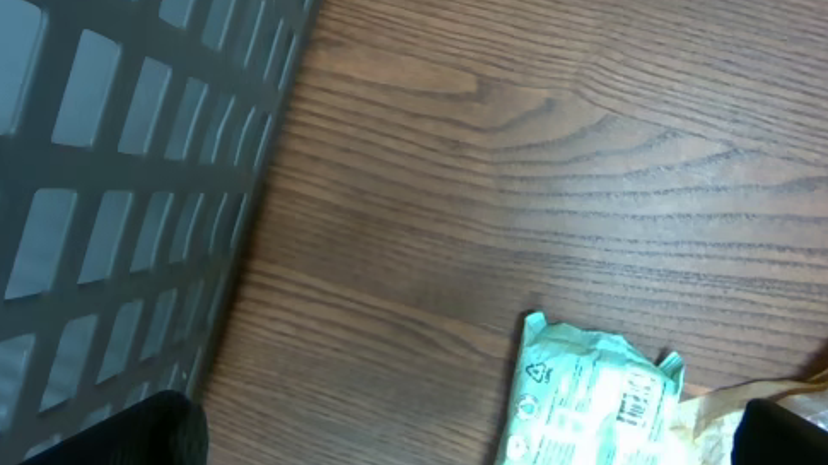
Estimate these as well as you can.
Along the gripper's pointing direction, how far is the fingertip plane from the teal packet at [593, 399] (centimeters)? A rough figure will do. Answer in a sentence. The forward offset of the teal packet at [593, 399] from the gripper's fingertips along the tool axis is 13 centimetres.
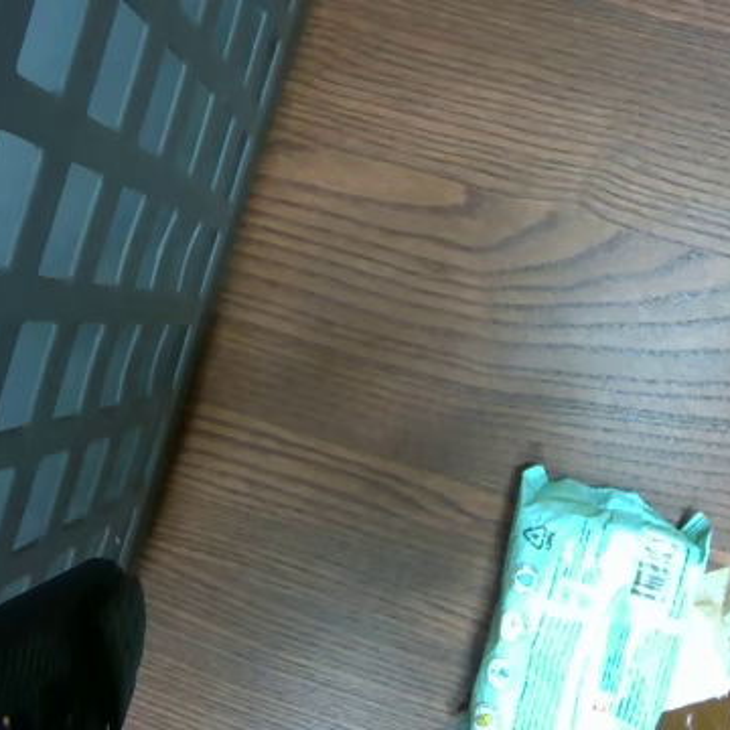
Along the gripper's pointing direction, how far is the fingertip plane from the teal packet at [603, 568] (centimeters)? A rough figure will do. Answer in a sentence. The forward offset of the teal packet at [603, 568] from the gripper's fingertips along the tool axis is 13 centimetres.
